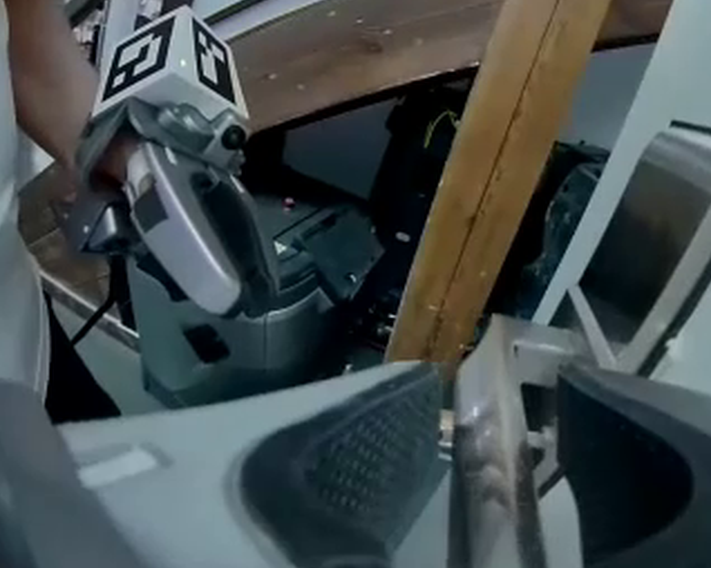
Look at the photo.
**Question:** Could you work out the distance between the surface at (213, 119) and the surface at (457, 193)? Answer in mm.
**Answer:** around 375 millimeters

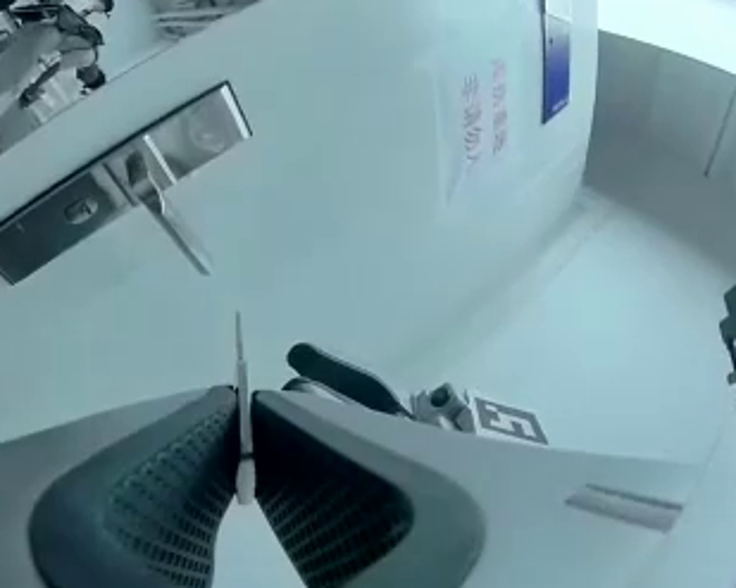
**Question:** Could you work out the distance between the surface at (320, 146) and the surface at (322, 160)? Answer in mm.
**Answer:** around 21 millimeters

